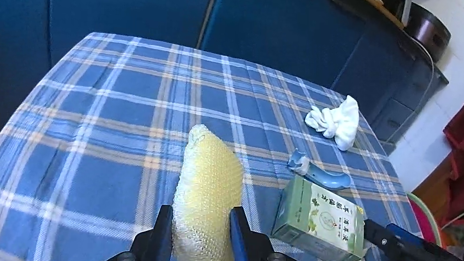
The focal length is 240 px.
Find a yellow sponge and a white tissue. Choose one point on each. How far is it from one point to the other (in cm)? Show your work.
Yellow sponge: pixel (208, 189), depth ≈ 12.1 cm
White tissue: pixel (340, 121), depth ≈ 29.0 cm
Gap in the image plane ≈ 19.3 cm
Depth gap = 29.0 - 12.1 = 16.9 cm
Distance = √(gap in the image plane² + depth gap²) = √(19.3² + 16.9²) = 25.7 cm
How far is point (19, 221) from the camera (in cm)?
12.9
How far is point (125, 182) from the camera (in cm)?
18.2
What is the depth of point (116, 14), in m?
0.447
